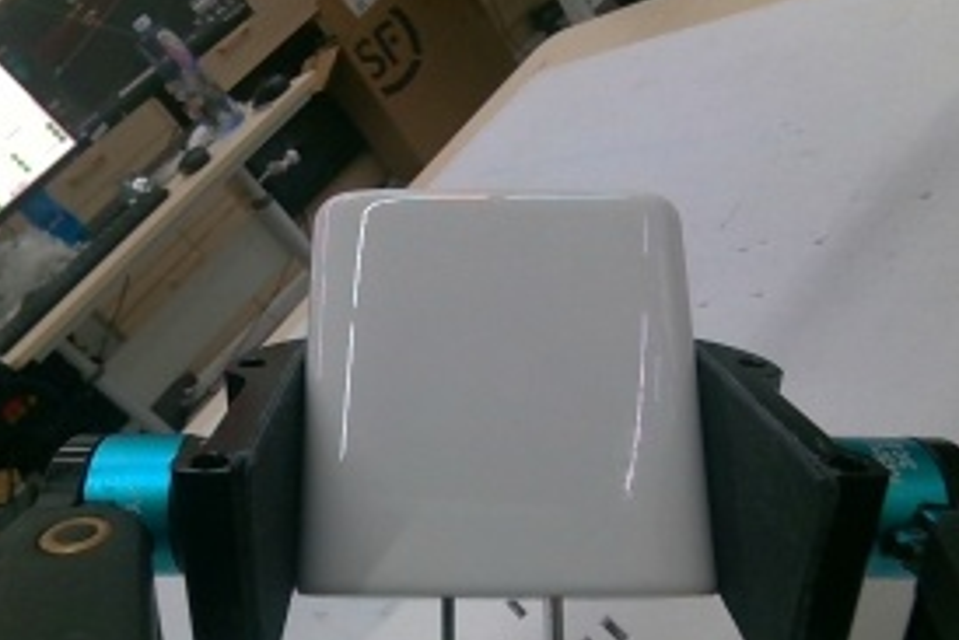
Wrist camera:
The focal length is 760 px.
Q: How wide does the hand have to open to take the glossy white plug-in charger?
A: 4 centimeters.
